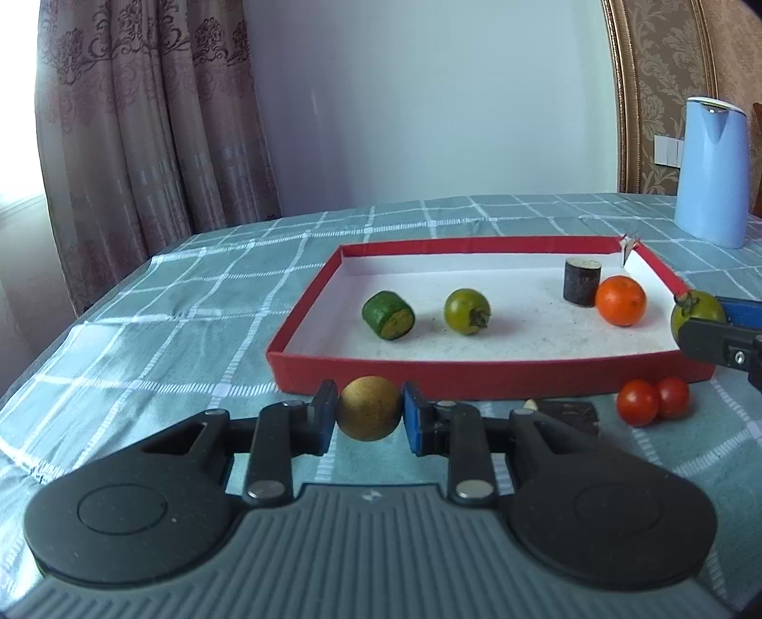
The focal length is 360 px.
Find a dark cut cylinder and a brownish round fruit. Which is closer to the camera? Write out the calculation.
Dark cut cylinder: at (580, 274), depth ≈ 26.0 cm
Brownish round fruit: at (369, 413), depth ≈ 13.1 cm
Depths: 13.1 < 26.0
Closer to the camera: brownish round fruit
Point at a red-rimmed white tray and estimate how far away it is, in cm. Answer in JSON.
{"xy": [541, 346], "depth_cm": 23.3}
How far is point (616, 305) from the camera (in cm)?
22.7
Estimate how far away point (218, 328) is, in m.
0.317
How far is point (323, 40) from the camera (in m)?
0.979
